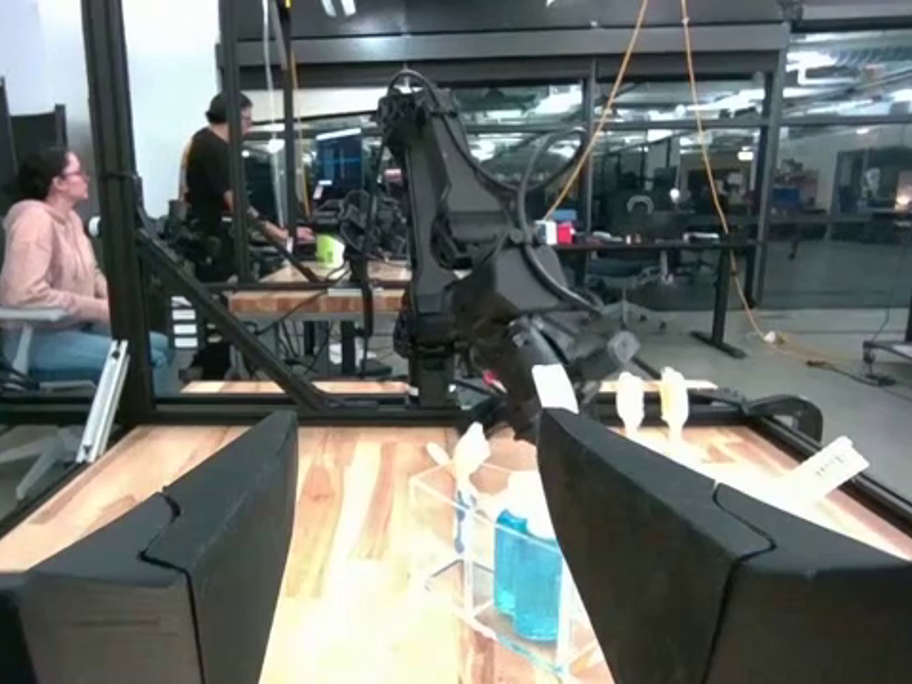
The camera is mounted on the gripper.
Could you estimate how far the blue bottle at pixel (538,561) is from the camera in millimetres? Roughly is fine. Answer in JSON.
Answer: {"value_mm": 371}
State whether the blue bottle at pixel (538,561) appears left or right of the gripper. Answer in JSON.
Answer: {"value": "right"}
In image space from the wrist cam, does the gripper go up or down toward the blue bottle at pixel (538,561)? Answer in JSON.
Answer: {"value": "down"}
